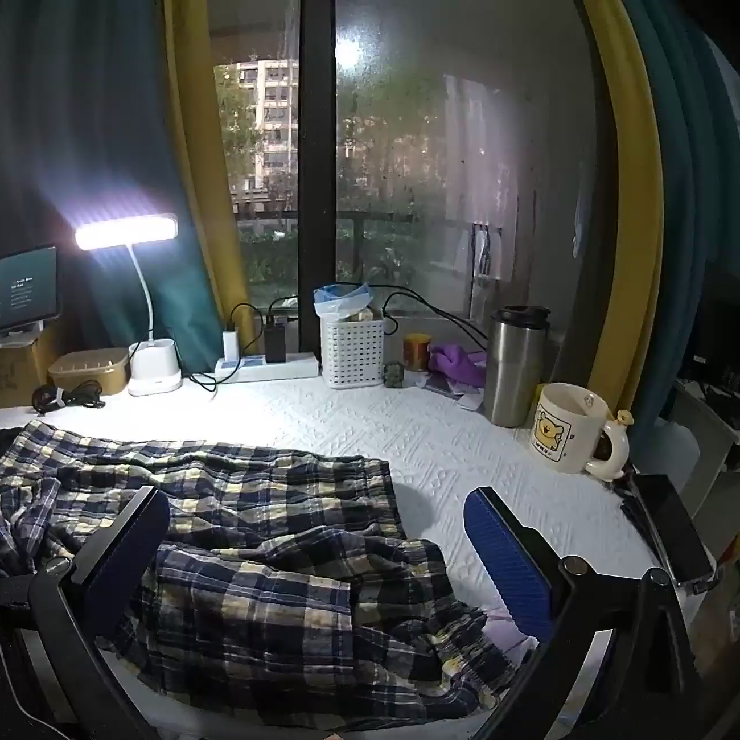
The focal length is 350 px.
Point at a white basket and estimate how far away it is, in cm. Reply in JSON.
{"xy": [350, 345], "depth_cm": 56.2}
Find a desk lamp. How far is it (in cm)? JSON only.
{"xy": [155, 363], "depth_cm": 59.5}
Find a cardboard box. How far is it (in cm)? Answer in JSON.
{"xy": [19, 363], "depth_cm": 45.6}
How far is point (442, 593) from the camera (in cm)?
19.3
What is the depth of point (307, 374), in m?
0.638
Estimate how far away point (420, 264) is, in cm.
66.0
